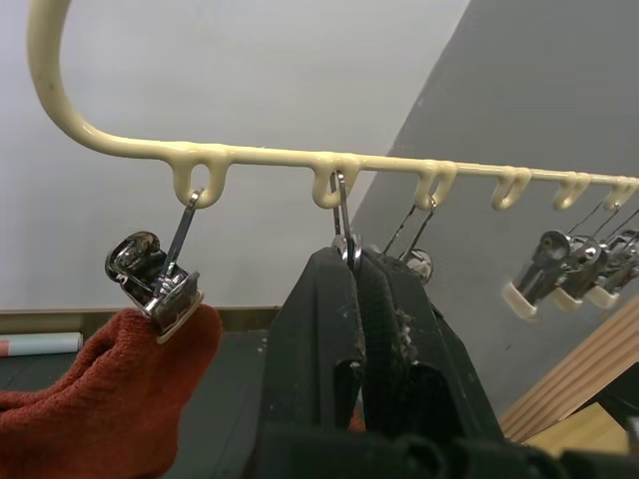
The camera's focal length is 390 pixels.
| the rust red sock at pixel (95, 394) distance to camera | 15 cm. |
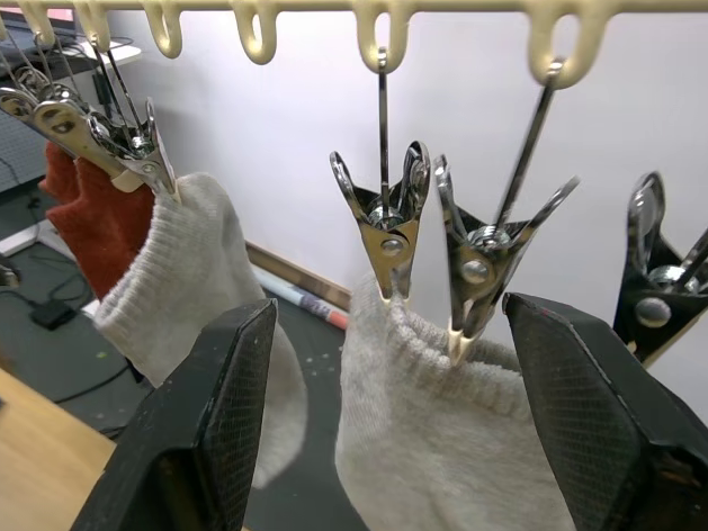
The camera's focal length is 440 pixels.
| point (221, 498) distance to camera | 7 cm. |
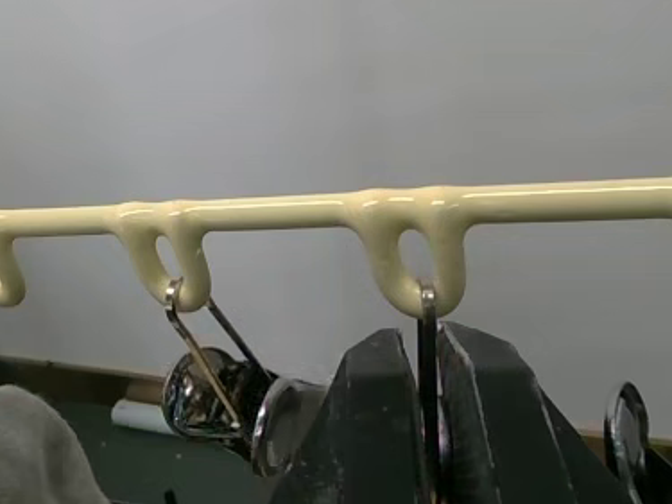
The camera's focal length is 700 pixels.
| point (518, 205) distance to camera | 12 cm. |
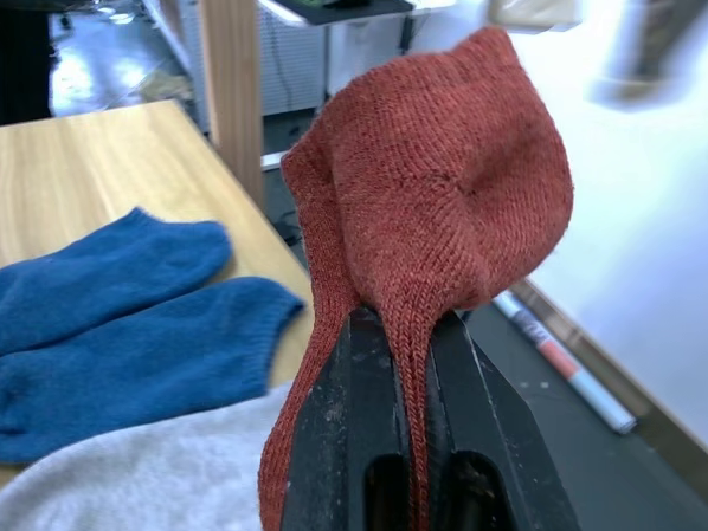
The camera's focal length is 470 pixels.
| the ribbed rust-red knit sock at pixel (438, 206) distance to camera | 9 cm. |
